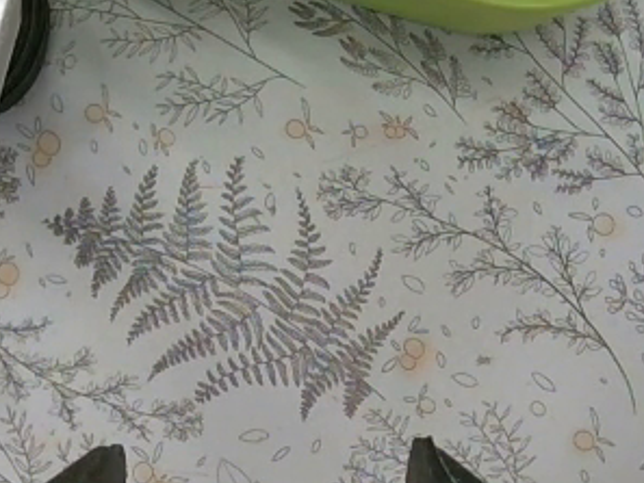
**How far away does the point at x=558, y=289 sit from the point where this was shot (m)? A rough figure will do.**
0.36 metres

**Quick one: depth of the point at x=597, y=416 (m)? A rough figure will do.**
0.35 metres

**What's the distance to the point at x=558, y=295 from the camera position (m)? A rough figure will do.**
0.36 metres

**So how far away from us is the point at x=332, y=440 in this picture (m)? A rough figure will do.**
0.35 metres

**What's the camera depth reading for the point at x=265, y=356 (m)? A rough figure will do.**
0.36 metres

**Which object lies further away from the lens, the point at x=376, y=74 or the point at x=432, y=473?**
The point at x=376, y=74

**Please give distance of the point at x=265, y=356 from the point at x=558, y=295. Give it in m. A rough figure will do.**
0.12 metres

